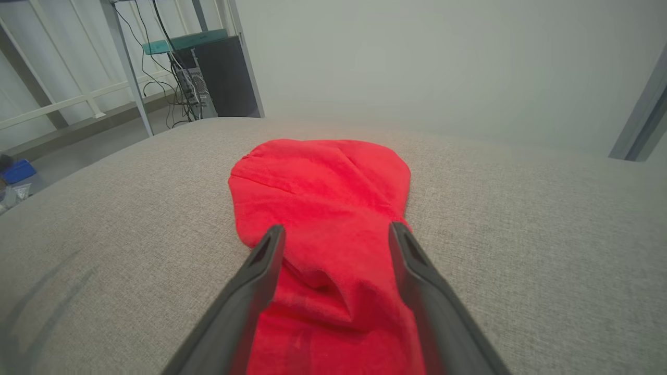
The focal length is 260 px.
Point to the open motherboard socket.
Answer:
not in frame
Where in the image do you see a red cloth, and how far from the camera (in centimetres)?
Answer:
317,183, 20.4 centimetres
